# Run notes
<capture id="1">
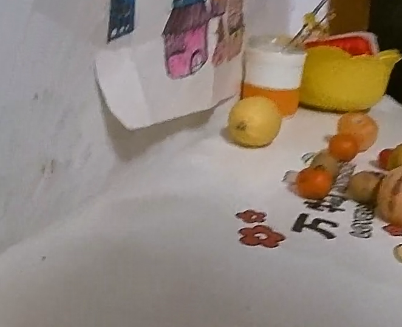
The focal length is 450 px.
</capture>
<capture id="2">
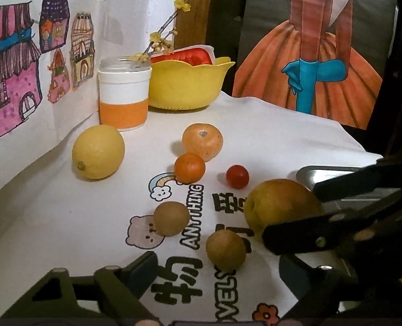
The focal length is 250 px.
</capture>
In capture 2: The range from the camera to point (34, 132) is 19.5 centimetres.
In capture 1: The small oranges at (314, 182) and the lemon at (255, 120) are 13.0 centimetres apart.
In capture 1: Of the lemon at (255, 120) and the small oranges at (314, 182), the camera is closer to the small oranges.
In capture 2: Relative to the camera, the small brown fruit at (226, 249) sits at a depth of 15.2 centimetres.
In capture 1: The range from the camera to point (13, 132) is 26.7 centimetres.
